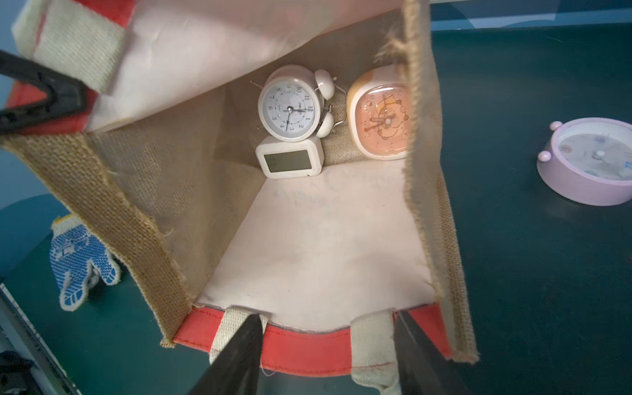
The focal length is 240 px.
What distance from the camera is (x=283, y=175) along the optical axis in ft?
1.085

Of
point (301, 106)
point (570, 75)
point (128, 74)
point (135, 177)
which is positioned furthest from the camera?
point (570, 75)

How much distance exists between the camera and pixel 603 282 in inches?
8.25

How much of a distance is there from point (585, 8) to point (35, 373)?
2.997 ft

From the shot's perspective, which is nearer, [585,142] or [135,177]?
[135,177]

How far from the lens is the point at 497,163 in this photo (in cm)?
30.4

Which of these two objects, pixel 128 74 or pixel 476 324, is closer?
pixel 128 74

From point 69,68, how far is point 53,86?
0.011 metres

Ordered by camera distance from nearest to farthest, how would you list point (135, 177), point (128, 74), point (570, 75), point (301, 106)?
point (128, 74) < point (135, 177) < point (301, 106) < point (570, 75)

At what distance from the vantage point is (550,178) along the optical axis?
26.1cm

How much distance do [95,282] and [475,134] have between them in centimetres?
60.6

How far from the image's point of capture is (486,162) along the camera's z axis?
310 millimetres

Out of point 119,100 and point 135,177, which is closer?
point 119,100

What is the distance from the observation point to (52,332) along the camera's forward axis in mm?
345

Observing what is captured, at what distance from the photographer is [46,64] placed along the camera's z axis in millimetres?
121

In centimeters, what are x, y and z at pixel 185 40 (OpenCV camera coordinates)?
(-6.9, -7.7, 13.0)

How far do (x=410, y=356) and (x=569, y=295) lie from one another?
23.8 cm

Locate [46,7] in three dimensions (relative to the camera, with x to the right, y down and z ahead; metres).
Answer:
(-0.125, -0.082, 0.114)

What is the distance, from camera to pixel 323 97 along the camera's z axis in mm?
271

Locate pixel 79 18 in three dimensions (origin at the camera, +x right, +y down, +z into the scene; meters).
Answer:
(-0.114, -0.080, 0.119)

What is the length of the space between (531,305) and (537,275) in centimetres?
2.9

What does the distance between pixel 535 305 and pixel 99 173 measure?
34.9 centimetres

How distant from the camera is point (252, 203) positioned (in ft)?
1.045
